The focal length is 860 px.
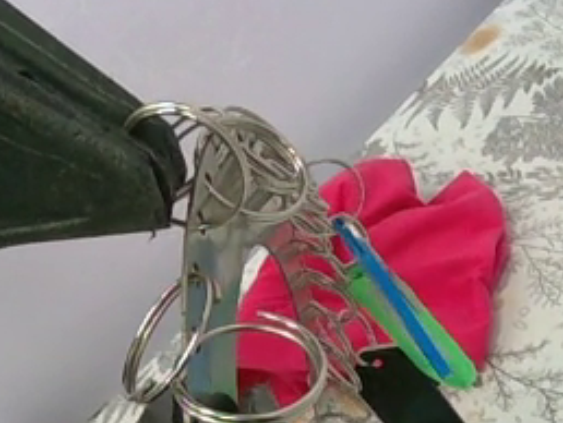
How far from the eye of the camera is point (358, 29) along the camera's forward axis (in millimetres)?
882

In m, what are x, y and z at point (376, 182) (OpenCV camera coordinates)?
(0.067, -0.020, 0.629)

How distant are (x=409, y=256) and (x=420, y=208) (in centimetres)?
3.8

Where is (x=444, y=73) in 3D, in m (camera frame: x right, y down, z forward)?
(0.151, -0.128, 0.834)

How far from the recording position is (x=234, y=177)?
0.153 m

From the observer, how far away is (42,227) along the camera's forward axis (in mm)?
144

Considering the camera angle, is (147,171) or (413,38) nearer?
(147,171)

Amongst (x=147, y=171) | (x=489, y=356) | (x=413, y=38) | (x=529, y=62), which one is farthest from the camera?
(x=413, y=38)

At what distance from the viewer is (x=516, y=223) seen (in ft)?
1.974

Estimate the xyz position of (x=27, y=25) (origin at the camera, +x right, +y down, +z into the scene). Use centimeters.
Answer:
(-4.2, -3.1, 14.3)

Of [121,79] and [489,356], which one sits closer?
[489,356]

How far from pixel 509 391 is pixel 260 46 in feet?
1.508

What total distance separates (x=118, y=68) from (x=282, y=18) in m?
0.169

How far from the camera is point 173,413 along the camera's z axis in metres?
0.125

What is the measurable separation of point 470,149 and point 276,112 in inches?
8.72

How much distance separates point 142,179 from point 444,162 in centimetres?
59.9

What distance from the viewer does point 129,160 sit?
13.5cm

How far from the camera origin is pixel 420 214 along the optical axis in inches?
23.41

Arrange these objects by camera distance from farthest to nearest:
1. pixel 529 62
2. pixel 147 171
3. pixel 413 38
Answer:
pixel 413 38, pixel 529 62, pixel 147 171

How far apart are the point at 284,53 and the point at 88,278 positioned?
0.944 feet

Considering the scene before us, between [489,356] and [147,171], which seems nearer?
[147,171]

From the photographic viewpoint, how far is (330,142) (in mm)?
890

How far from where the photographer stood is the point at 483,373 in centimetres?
51.0
